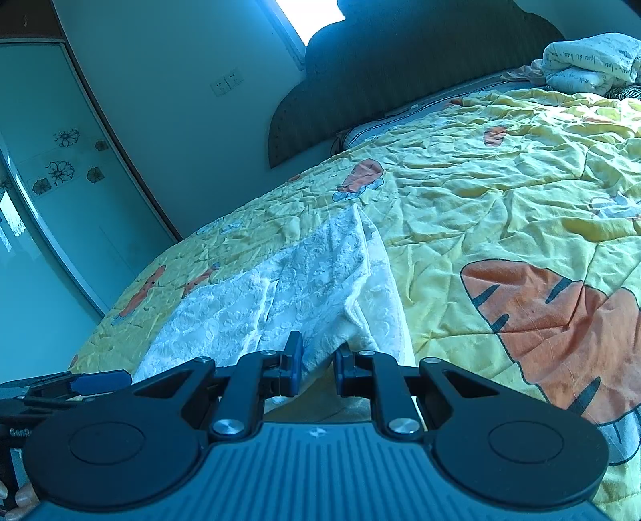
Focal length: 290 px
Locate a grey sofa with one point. I don't see any grey sofa in this image.
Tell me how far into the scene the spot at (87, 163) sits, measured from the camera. It's roughly 116.6cm from the lens.
